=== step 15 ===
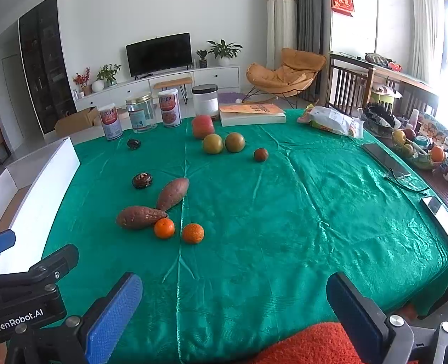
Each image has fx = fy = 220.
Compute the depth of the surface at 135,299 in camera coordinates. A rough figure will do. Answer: 95 millimeters.
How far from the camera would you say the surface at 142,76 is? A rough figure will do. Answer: I'd estimate 2591 millimeters.
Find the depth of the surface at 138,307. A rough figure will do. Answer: The surface at 138,307 sits about 235 millimeters away.
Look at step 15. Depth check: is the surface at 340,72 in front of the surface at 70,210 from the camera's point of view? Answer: No
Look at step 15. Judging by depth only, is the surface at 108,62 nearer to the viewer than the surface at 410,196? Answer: No
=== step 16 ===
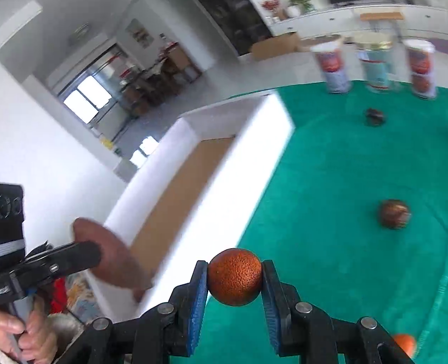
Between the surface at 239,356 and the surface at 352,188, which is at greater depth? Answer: The surface at 352,188 is the farther one.
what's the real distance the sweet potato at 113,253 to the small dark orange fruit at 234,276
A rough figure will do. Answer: Just about 87 millimeters.
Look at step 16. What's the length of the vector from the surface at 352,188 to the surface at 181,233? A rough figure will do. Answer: Estimated: 242 millimeters.
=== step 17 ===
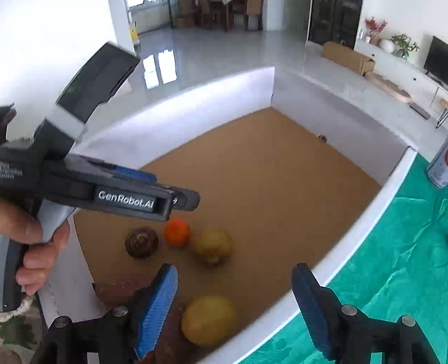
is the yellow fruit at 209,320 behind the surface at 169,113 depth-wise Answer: No
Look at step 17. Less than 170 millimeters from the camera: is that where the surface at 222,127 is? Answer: No
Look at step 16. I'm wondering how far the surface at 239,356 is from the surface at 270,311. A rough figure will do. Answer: Just about 196 millimeters.
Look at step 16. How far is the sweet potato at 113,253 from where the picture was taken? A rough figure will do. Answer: 129 millimeters.
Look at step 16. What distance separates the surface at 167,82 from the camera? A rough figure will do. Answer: Somewhere near 3850 millimeters.
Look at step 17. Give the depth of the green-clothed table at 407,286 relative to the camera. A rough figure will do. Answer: The green-clothed table at 407,286 sits about 188 millimeters away.
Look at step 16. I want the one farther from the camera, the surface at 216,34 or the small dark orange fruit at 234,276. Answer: The farther one is the surface at 216,34.
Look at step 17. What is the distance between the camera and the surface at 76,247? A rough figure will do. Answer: It's 240 millimeters away.
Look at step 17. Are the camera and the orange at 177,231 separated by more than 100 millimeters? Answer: Yes
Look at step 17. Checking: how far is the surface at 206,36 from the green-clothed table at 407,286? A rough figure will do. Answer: 3883 millimeters
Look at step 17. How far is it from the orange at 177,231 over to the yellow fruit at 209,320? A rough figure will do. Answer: Best guess: 107 millimeters.
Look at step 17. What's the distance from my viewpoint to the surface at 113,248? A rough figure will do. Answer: It's roughly 244 millimeters from the lens.
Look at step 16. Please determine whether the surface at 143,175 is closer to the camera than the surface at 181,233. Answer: No
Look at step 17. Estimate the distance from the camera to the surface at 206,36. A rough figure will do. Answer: Its depth is about 3038 millimeters.
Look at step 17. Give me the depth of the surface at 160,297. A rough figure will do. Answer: The camera is 84 millimeters from the surface at 160,297.
